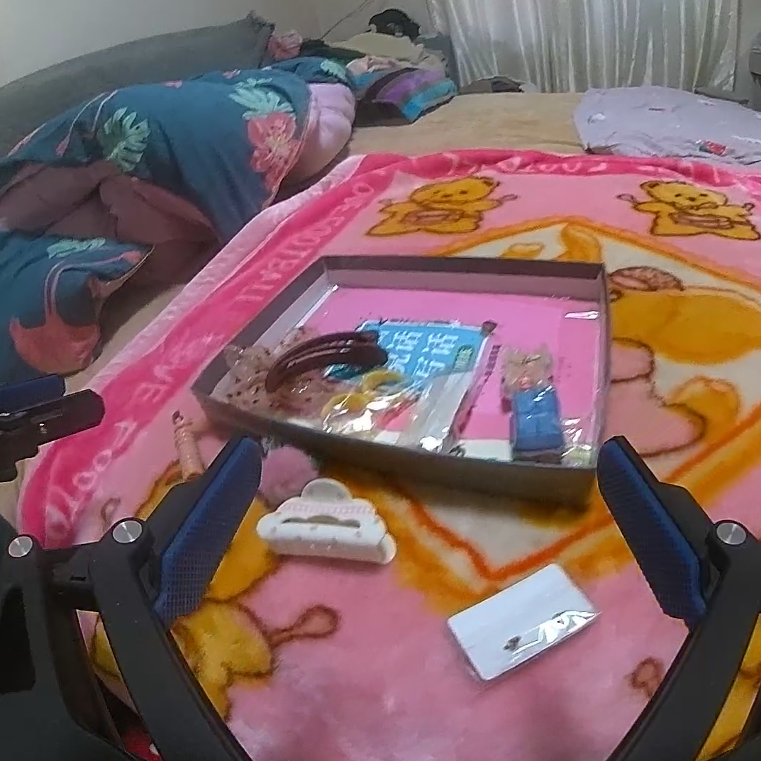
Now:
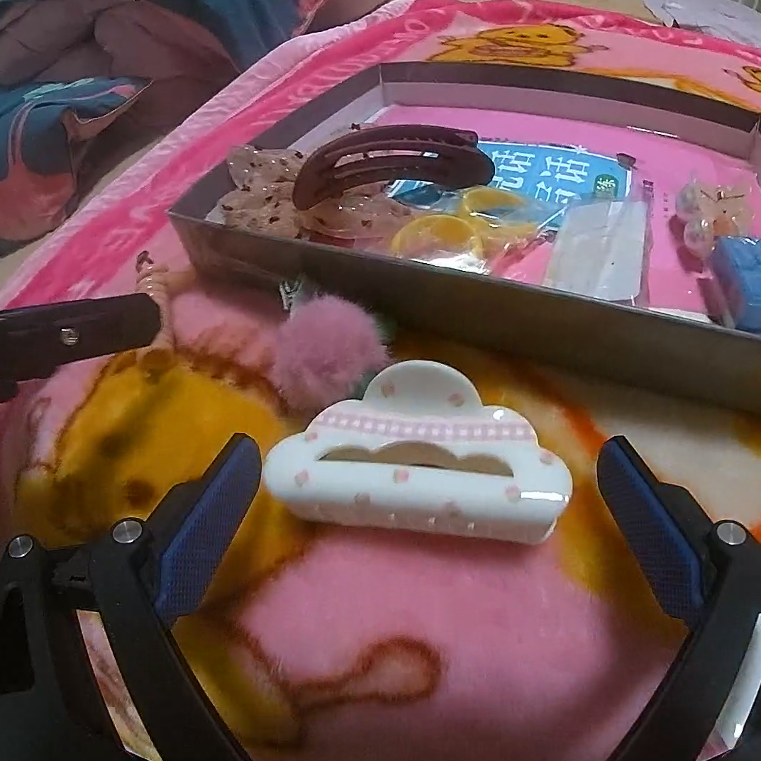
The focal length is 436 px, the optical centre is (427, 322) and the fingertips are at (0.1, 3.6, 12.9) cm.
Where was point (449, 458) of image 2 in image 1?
[337, 521]
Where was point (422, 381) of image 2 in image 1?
[325, 488]
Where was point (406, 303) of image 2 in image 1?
[328, 449]
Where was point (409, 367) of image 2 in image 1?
[319, 481]
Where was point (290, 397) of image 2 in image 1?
[269, 497]
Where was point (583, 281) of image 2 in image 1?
[422, 433]
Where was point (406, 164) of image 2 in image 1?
[331, 358]
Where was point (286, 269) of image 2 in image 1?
[263, 428]
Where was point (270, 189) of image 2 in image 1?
[252, 378]
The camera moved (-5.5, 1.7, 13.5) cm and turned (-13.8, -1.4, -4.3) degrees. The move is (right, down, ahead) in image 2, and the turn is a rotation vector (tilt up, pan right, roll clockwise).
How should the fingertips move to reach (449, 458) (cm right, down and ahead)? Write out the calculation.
Same point in image 1: (337, 521)
Lens distortion: too large to triangulate
Estimated depth ~ 10.2 cm
Right of the camera = (x - centre x) * depth / focal length = (449 - 427) * 10.2 / 436 = 0.5 cm
Down from the camera = (y - centre y) * depth / focal length = (458 - 322) * 10.2 / 436 = 3.2 cm
From the fingertips = (right, down, depth) - fingertips = (0.5, 3.2, 10.2) - (0.1, 3.6, 12.9) = (0.4, -0.4, -2.7) cm
Would closing now pinch that exact spot? maybe
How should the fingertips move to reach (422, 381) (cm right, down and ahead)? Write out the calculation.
Same point in image 1: (325, 488)
Lens distortion: too large to triangulate
Estimated depth ~ 11.0 cm
Right of the camera = (x - centre x) * depth / focal length = (422 - 427) * 11.0 / 436 = -0.1 cm
Down from the camera = (y - centre y) * depth / focal length = (381 - 322) * 11.0 / 436 = 1.5 cm
From the fingertips = (right, down, depth) - fingertips = (-0.1, 1.5, 11.0) - (0.1, 3.6, 12.9) = (-0.2, -2.1, -1.9) cm
Would closing now pinch that exact spot? no
